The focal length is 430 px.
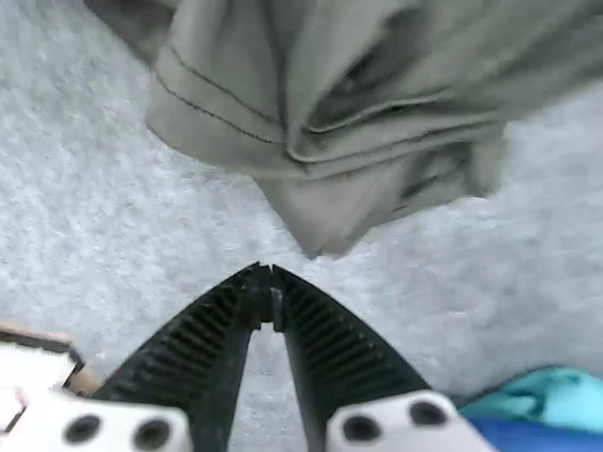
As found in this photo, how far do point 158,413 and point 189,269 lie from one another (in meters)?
0.144

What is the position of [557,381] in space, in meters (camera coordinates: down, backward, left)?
(0.081, -0.214, -0.130)

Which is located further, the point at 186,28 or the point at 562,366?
the point at 562,366

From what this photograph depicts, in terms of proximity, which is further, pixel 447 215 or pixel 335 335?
pixel 447 215

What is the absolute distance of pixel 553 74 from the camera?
153 millimetres

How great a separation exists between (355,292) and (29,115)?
0.166 m

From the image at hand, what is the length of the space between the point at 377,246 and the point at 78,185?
0.140m

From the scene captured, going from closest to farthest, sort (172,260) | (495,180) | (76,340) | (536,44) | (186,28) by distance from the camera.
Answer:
(186,28)
(536,44)
(495,180)
(172,260)
(76,340)

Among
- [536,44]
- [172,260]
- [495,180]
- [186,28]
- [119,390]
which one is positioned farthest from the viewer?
[172,260]

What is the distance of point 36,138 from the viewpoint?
0.186 m

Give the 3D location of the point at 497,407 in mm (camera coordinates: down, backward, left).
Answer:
(97, -224, -105)

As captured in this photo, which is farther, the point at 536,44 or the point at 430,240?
the point at 430,240

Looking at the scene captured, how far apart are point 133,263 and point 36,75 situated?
9.4 centimetres

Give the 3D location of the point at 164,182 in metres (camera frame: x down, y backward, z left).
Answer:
(-0.017, -0.192, 0.059)

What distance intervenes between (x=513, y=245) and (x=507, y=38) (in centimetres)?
9.1

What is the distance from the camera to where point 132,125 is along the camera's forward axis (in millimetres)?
180

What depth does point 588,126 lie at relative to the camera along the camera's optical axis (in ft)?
0.537

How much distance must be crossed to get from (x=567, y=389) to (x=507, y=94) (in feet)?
0.491

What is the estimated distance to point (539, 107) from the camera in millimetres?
161

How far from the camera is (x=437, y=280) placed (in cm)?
20.5

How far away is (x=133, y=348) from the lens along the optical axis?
0.813ft

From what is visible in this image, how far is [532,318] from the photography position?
213 millimetres

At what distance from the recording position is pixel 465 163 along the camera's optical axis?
0.566 feet
